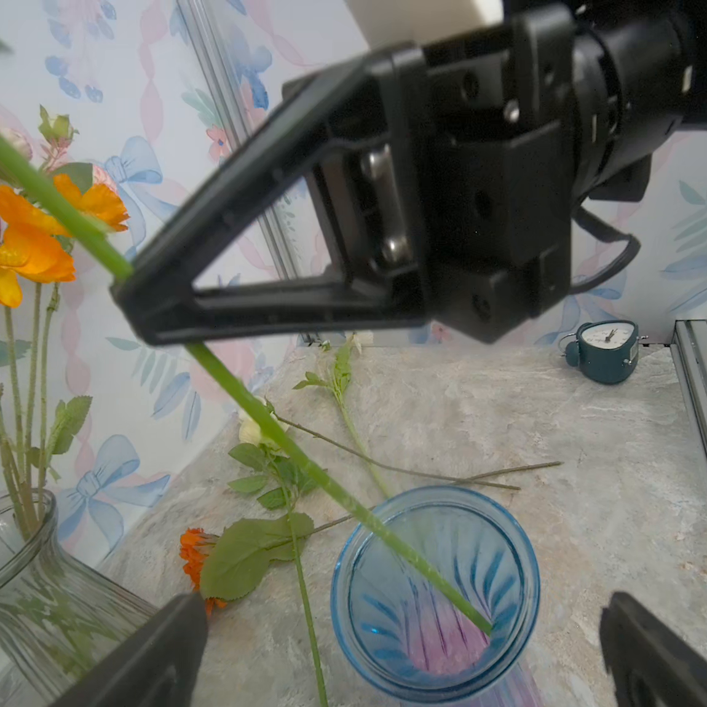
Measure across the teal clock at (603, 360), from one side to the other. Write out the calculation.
True span ≈ 8.8 cm
Edges: (599, 323), (606, 383)
Apparent span = √((606 − 599)² + (383 − 323)²) = 60 px
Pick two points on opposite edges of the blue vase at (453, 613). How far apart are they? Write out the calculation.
True span ≈ 9.4 cm
Edges: (333, 622), (538, 608)
Apparent span = √((538 − 333)² + (622 − 608)²) = 205 px
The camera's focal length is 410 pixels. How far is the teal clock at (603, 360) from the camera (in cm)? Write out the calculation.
Depth = focal length × true span / apparent span = 410 × 8.8 / 60 = 60.1 cm
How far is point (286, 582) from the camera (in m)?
0.462
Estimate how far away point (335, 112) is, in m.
0.093
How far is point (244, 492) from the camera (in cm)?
57.7
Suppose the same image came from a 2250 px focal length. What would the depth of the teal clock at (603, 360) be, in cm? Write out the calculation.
Depth = focal length × true span / apparent span = 2250 × 8.8 / 60 = 330.0 cm
